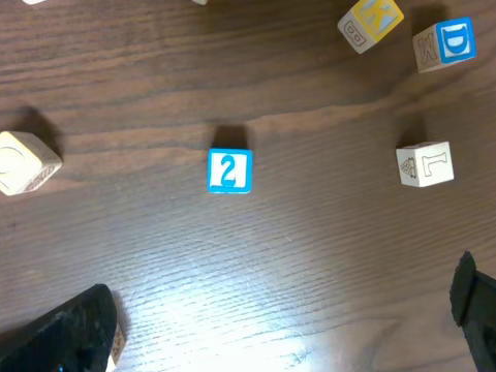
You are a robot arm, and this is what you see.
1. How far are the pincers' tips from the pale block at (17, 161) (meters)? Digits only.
0.20
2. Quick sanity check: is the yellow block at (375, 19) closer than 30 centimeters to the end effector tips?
Yes
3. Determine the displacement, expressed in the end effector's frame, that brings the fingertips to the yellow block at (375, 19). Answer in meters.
right 0.07 / up 0.08 / forward 0.19
